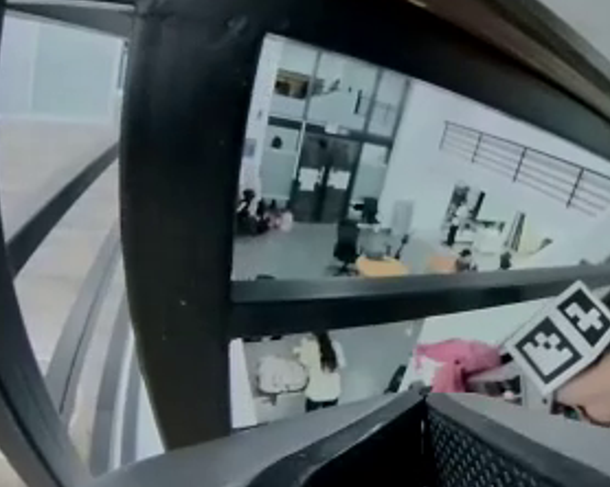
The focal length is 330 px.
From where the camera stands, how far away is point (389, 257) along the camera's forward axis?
6.704 m

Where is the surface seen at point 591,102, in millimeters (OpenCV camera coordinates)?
(257, -138, 217)

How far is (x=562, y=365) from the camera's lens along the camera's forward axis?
9.18 inches

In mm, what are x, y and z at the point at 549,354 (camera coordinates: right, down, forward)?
(221, 110, 246)

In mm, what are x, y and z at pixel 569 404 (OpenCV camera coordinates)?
(247, 169, 240)

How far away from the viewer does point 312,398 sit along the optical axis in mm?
3763

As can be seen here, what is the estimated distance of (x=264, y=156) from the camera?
27.343ft

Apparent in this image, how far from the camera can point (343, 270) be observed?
7324 millimetres

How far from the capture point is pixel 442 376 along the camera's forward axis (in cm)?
39.4

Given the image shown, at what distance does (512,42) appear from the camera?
0.178 meters

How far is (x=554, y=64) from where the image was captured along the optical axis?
0.190 m

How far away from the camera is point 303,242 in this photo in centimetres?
845.1
